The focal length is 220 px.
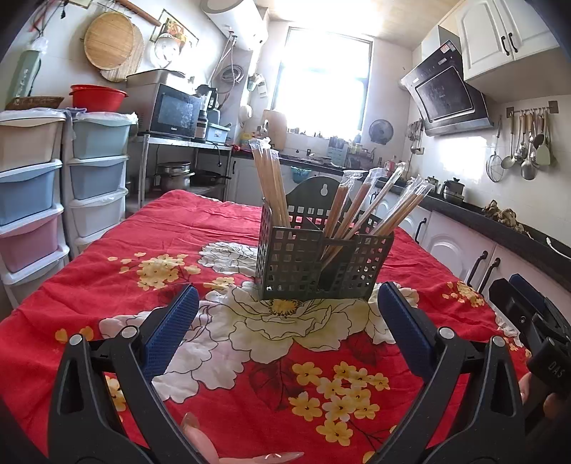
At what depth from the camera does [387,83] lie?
2.069m

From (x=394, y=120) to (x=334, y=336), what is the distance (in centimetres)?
269.2

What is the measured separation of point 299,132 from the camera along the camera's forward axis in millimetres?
2395

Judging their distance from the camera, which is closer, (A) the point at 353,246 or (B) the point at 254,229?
(A) the point at 353,246

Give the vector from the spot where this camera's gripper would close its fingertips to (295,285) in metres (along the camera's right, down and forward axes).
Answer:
(0.014, 0.038, 0.141)

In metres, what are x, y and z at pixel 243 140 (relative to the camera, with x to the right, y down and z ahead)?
(-0.469, -0.983, 2.335)

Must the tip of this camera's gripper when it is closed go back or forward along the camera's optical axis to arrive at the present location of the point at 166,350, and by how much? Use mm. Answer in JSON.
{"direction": "back", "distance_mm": 61}

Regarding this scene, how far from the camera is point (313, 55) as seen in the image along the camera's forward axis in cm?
216.1

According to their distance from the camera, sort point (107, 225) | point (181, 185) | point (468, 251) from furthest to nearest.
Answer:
point (181, 185), point (107, 225), point (468, 251)

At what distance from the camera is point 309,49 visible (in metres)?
2.141

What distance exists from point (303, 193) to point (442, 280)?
0.368 metres

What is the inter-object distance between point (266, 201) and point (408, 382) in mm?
274

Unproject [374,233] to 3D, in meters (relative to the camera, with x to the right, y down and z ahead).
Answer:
(0.121, 0.008, 0.283)

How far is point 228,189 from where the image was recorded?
205.3 centimetres

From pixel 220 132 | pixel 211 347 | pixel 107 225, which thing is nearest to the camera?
pixel 211 347

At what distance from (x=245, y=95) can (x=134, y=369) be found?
2554mm

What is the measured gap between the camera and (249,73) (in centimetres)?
196.5

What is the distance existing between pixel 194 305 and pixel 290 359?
130 mm

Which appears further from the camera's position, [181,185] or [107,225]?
[181,185]

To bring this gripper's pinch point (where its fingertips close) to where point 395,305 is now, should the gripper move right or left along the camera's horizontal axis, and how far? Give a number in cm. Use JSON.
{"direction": "right", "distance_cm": 5.1}

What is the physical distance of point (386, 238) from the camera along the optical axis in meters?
0.280

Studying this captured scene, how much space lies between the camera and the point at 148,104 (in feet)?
2.610

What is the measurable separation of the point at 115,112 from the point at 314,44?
2.649 m

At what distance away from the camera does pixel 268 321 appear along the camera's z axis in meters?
0.229

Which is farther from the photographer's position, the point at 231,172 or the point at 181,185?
the point at 231,172

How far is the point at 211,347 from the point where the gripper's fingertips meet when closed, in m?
0.117

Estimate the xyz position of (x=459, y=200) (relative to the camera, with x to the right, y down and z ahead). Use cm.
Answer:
(99.1, -15.2, 95.2)
